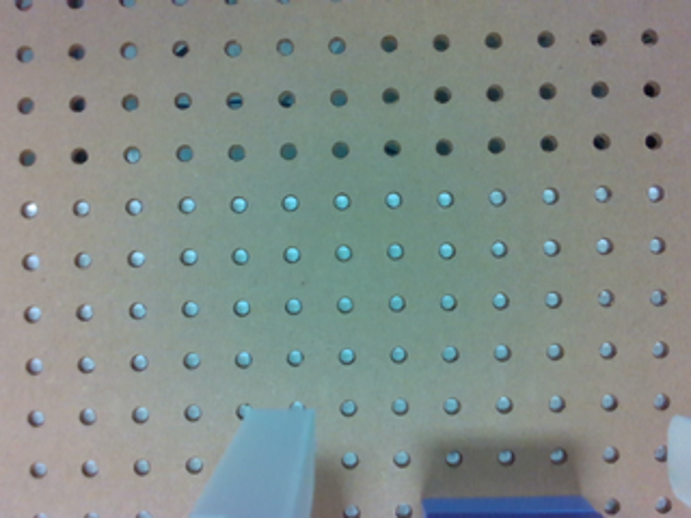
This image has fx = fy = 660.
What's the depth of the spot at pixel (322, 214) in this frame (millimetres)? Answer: about 325 mm
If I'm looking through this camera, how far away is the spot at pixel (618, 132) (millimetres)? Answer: about 325 mm
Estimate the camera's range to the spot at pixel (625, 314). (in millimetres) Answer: about 325 mm
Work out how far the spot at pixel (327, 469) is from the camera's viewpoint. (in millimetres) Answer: about 326 mm
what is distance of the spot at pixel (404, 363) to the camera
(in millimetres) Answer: about 326 mm
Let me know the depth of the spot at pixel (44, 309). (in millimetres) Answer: about 326 mm
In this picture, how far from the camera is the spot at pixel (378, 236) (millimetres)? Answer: about 325 mm
